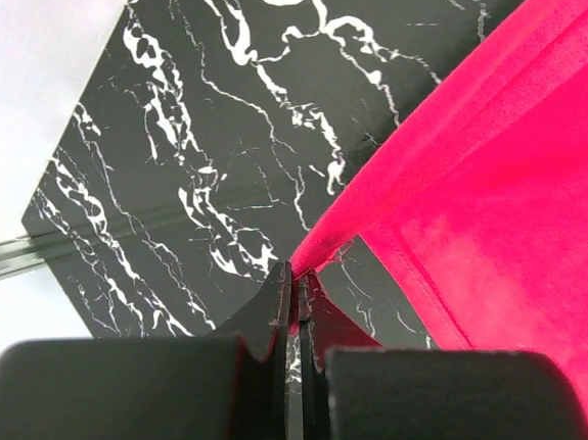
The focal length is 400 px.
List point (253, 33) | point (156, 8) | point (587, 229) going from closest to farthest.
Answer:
point (587, 229), point (253, 33), point (156, 8)

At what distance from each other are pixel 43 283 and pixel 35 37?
0.305 m

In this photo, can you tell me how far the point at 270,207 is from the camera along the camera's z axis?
0.270 m

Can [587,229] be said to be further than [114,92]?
No

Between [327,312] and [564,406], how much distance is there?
0.071 m

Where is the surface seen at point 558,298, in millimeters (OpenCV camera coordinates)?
(133, 39, 194)

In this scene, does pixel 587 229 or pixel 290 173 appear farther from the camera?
pixel 290 173

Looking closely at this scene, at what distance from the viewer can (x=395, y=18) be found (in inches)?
8.06

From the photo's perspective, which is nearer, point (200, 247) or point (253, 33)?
point (253, 33)

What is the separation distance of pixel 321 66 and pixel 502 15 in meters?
0.094

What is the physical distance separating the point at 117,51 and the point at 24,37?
6.0 centimetres

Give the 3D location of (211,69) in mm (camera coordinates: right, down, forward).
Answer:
(-56, -101, 270)

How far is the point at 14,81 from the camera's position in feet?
0.966

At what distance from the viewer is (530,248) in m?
0.193

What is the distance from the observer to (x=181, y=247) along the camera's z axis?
0.322m

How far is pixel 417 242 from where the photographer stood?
0.720 feet

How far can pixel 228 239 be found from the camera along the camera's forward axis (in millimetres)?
294

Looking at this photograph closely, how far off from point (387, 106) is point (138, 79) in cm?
19.6

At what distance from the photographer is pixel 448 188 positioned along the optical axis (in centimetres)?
20.1

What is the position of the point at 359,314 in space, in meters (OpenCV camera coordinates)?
(0.042, 0.061, 0.253)

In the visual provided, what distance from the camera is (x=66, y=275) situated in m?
0.420

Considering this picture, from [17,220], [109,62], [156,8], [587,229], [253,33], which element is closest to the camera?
[587,229]

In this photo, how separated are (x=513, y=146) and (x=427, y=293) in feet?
0.300
